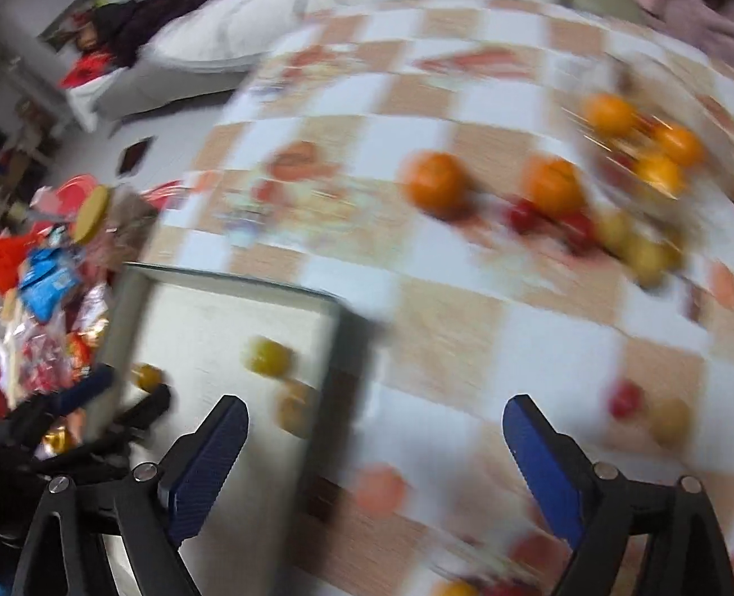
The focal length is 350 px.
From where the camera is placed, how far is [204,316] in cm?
23.3

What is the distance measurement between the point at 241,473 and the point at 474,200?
222 millimetres

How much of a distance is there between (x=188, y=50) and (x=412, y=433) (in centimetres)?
139.5

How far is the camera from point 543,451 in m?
0.080

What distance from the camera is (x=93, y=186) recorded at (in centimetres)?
70.2

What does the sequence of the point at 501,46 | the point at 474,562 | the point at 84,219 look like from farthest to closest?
the point at 84,219 > the point at 501,46 > the point at 474,562

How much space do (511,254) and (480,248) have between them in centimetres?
1.9

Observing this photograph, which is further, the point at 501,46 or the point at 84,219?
the point at 84,219

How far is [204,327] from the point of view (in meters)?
0.229

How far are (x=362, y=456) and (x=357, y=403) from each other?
30mm

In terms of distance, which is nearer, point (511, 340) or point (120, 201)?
point (511, 340)

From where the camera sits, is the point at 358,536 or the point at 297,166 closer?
the point at 358,536

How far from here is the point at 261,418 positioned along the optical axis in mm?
193

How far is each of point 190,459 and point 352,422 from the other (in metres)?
0.116

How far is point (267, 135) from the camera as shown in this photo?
0.285 meters

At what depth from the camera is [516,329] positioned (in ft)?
0.555

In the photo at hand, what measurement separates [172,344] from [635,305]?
0.312 m

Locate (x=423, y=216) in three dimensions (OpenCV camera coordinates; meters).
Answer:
(0.035, -0.050, 0.208)

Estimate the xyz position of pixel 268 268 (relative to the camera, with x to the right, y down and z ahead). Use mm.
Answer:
(-68, -21, 233)

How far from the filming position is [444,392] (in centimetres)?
17.1

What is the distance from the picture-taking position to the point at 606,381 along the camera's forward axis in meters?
0.144

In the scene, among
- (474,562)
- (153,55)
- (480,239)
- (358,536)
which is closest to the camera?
(474,562)

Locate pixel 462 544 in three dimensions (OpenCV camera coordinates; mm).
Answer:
(49, 127, 140)
